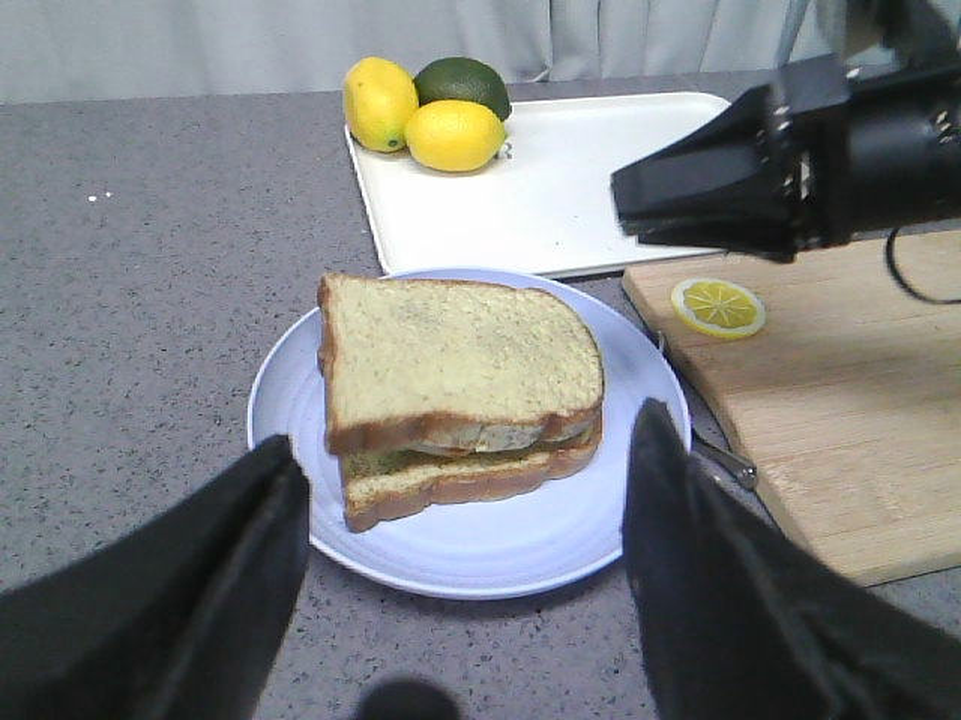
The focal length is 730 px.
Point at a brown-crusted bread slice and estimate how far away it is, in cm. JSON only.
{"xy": [439, 366], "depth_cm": 35.2}
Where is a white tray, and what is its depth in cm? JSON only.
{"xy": [535, 213], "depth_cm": 57.4}
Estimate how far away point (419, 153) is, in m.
0.596
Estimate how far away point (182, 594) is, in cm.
7.5
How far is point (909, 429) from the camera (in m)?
0.398
